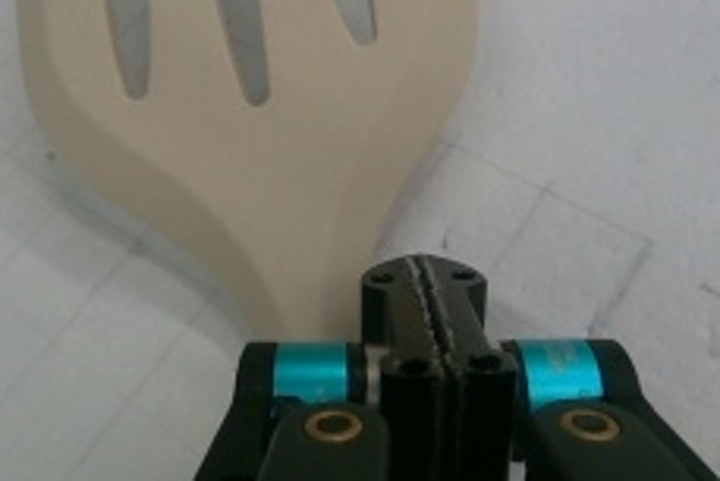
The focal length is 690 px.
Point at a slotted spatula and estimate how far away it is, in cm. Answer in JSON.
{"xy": [265, 180], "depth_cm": 10.1}
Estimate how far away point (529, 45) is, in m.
0.14
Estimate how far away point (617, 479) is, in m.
0.06
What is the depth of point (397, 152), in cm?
11.8
